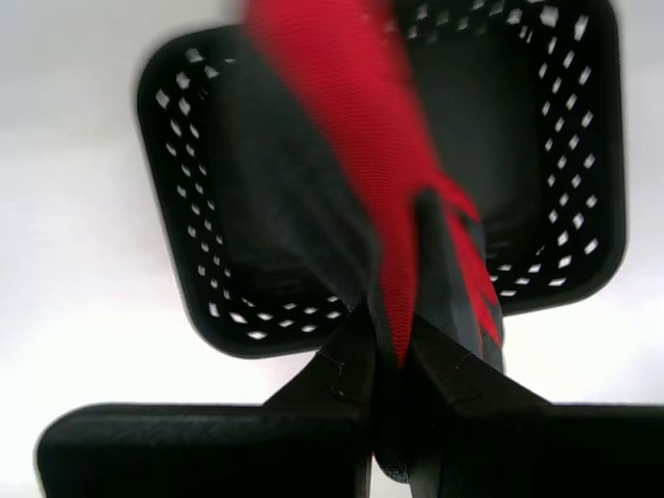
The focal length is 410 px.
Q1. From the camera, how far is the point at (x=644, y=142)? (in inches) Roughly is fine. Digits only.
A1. 9

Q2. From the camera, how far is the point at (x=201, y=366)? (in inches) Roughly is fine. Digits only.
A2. 10

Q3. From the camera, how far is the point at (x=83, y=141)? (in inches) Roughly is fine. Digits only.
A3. 8

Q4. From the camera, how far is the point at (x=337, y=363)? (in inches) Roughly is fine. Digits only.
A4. 3

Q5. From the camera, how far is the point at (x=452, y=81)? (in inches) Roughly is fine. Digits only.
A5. 8

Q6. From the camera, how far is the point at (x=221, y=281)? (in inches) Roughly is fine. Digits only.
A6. 8

